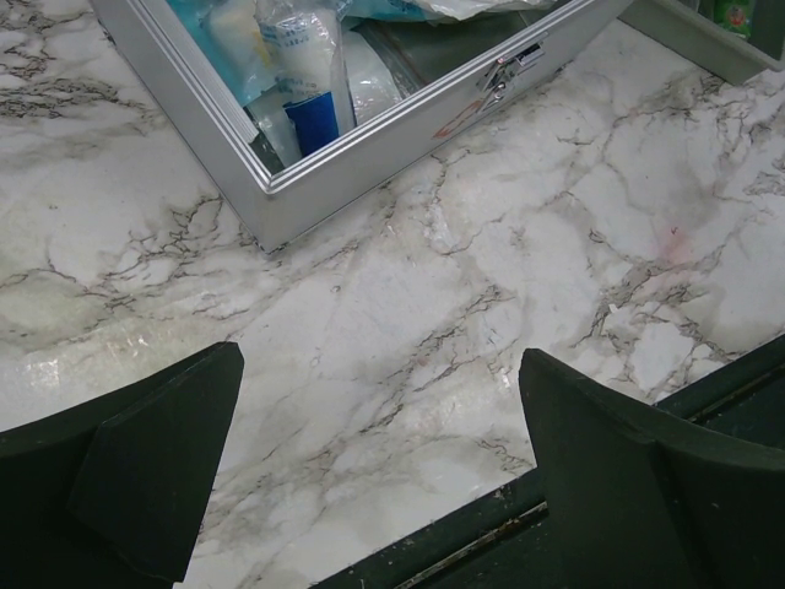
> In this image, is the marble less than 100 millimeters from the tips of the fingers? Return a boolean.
False
